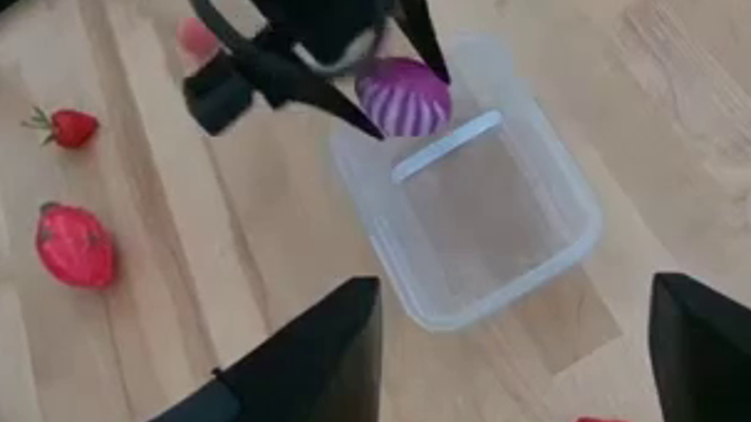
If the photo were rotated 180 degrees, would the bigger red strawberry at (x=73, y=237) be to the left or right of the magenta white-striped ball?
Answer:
right
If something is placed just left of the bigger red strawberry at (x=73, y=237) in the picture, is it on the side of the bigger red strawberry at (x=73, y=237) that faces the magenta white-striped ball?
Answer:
no
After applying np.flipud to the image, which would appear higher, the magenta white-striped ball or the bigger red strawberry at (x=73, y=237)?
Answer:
the bigger red strawberry
